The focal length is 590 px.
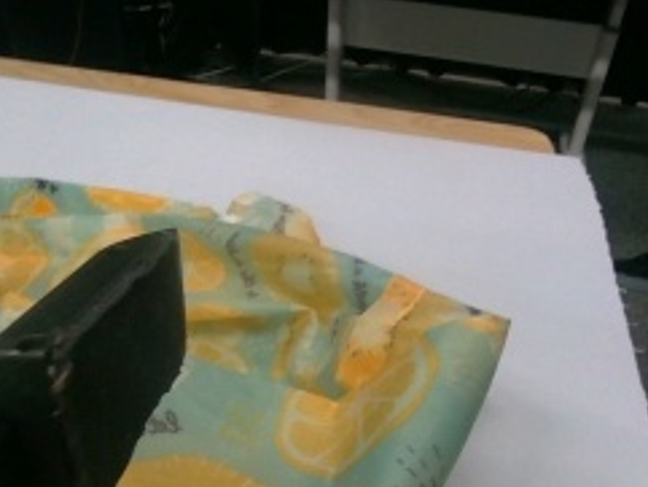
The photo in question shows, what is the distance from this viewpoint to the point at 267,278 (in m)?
0.231

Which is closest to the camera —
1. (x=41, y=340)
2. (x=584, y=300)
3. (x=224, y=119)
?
(x=41, y=340)

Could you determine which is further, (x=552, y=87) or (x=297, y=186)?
(x=552, y=87)

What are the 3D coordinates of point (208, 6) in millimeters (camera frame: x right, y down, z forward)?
(-392, -808, 2006)

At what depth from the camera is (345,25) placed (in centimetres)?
169.9

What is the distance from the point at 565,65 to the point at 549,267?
1.513m

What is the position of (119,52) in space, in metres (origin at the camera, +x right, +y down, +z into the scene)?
(-0.549, -0.516, 1.601)

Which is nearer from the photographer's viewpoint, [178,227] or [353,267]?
[353,267]

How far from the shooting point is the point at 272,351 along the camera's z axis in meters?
0.227

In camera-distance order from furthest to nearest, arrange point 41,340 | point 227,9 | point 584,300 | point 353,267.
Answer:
point 227,9 > point 584,300 > point 353,267 > point 41,340

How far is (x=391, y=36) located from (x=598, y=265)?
59.47 inches

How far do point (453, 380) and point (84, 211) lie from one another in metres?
0.210

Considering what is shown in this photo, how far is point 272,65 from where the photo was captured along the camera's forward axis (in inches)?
82.26

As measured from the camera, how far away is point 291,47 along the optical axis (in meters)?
2.035

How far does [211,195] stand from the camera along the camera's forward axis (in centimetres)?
35.5

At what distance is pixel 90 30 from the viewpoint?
5.075 ft

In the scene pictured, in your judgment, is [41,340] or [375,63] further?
[375,63]

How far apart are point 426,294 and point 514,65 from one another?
1.642 m

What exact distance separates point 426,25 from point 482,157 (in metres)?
1.382

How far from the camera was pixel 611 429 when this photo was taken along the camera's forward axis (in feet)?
0.760

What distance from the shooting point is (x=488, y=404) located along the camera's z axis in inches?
9.46

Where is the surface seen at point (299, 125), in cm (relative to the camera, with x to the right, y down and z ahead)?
(-1.7, -8.8, 43.4)

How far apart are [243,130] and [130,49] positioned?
1403 millimetres
